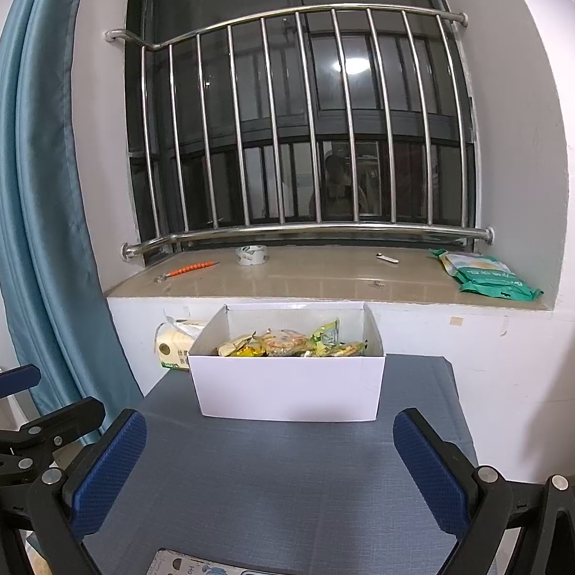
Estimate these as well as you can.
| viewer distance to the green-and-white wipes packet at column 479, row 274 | 574 mm |
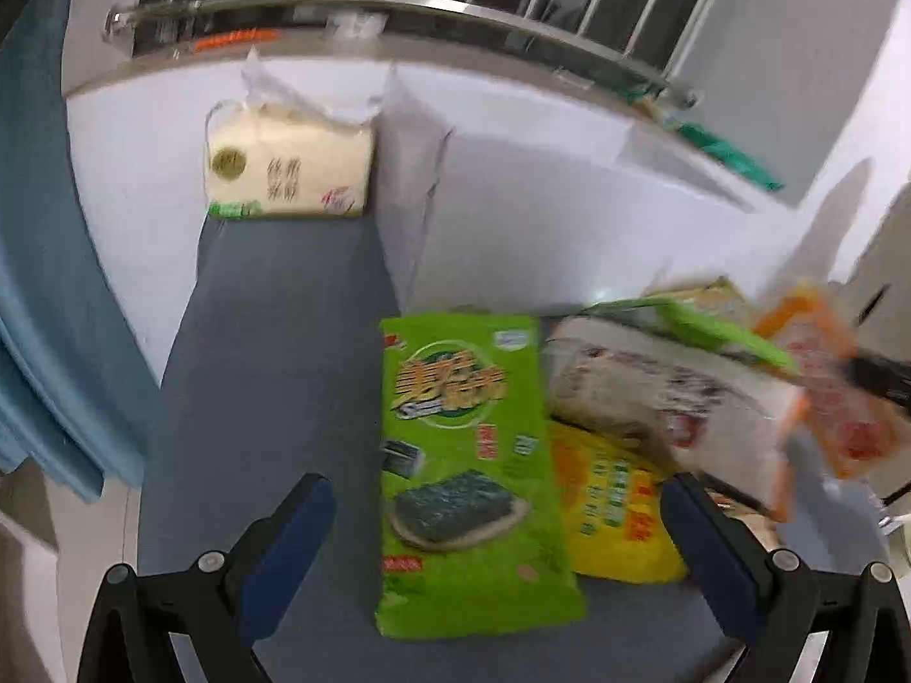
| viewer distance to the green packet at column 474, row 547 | 132 mm |
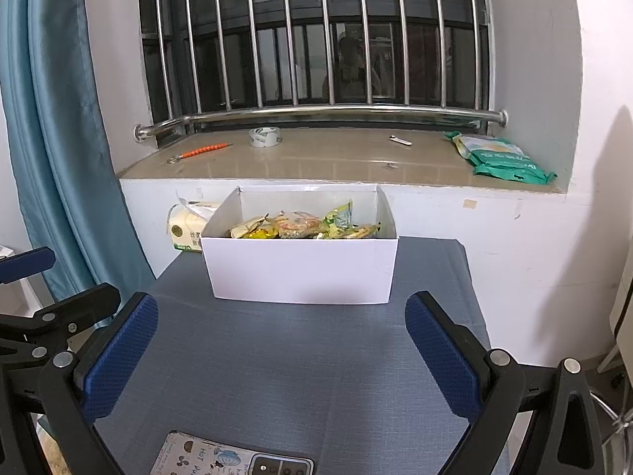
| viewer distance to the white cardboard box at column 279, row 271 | 428 mm |
